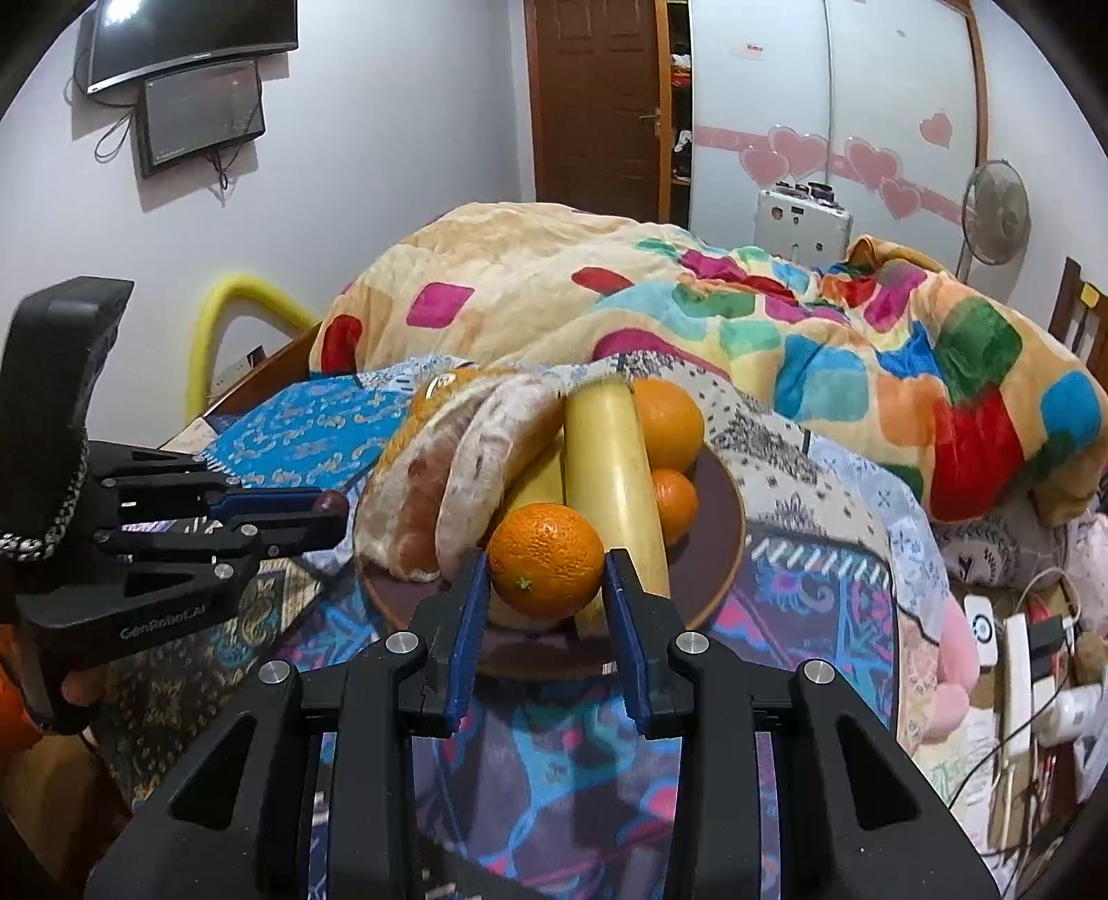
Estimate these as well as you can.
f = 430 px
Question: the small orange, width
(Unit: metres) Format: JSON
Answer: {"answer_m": 0.031}

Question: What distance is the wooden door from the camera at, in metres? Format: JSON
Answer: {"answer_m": 1.826}

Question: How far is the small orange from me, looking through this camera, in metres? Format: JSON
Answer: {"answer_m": 0.110}

